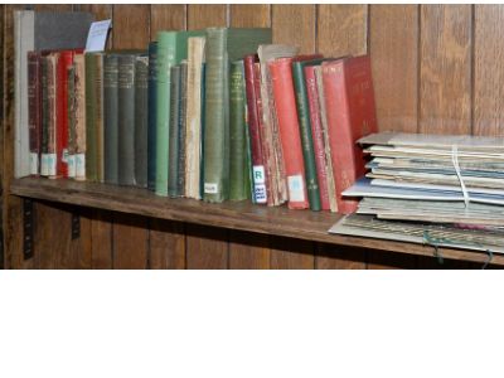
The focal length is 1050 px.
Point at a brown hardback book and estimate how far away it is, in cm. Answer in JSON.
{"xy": [272, 124], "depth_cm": 141.8}
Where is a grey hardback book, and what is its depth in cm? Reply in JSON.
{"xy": [39, 40], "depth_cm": 162.1}
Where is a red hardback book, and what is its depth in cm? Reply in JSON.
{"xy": [348, 119], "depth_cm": 136.3}
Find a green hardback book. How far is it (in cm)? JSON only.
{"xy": [219, 102], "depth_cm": 143.3}
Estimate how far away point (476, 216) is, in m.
1.264
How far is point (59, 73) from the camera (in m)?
1.585
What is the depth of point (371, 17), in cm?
149.0
